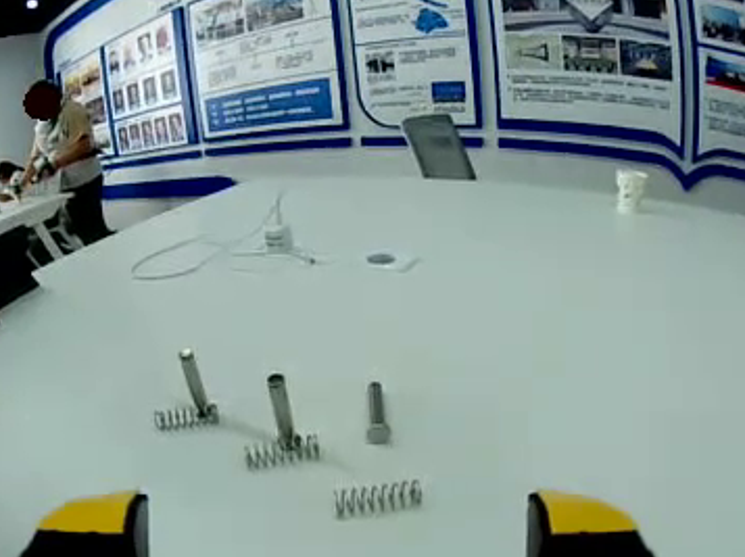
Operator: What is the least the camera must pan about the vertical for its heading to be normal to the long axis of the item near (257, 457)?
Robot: 12 deg
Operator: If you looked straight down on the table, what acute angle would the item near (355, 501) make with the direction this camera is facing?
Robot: 88 deg
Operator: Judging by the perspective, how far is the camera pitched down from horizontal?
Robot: 23 deg
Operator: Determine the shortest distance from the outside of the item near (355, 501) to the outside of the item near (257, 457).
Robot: 1.5 inches
